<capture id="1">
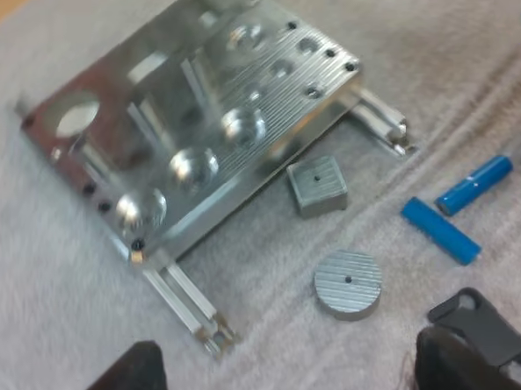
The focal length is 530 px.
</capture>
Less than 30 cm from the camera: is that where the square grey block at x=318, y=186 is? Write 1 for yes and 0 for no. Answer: 0
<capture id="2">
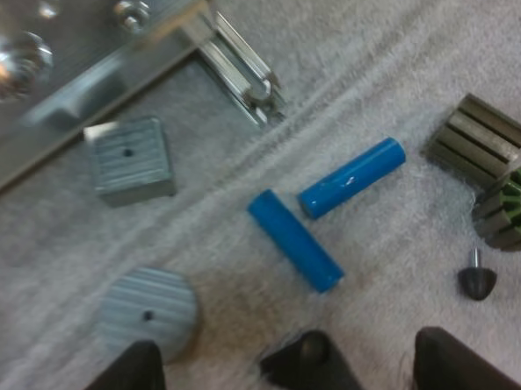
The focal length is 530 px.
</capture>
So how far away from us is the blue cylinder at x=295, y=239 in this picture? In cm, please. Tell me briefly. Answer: The camera is 29.5 cm from the blue cylinder at x=295, y=239.
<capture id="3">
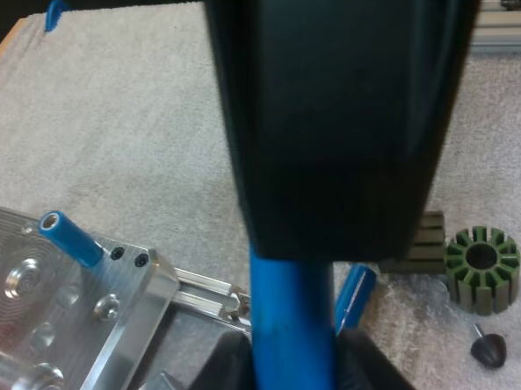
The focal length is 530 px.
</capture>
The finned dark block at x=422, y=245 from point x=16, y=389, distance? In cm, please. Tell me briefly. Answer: Roughly 27.3 cm.
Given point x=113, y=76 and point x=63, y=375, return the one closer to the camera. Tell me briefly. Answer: That's point x=63, y=375.
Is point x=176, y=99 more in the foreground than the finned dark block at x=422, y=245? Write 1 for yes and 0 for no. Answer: 0
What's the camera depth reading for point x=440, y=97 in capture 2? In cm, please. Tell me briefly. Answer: 33.2 cm, roughly.
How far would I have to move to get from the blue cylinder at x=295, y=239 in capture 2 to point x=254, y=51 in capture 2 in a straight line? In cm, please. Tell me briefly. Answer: Just about 12.8 cm.
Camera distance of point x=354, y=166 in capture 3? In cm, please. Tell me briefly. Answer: Somewhere near 5.8 cm.
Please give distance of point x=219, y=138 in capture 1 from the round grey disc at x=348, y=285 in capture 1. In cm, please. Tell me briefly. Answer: approx 15.5 cm
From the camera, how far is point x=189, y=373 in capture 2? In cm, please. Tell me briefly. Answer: It's roughly 28.8 cm from the lens.
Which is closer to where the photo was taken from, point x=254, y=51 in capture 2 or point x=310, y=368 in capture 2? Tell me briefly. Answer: Point x=310, y=368 in capture 2.
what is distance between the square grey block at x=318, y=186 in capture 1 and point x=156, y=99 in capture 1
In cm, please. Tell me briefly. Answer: Best guess: 15.6 cm.
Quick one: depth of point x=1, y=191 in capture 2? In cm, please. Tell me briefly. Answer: Estimated at 32.1 cm.
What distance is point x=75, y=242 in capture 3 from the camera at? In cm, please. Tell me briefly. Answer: Approximately 35.6 cm.
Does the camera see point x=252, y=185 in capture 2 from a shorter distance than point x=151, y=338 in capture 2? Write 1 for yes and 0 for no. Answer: 0
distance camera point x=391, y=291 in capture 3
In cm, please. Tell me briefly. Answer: It's 35.1 cm away.
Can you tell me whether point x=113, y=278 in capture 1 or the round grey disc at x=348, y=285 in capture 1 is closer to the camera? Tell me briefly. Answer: The round grey disc at x=348, y=285 in capture 1 is the nearer one.
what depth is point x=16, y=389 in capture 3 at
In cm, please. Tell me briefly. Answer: Its depth is about 34.0 cm.
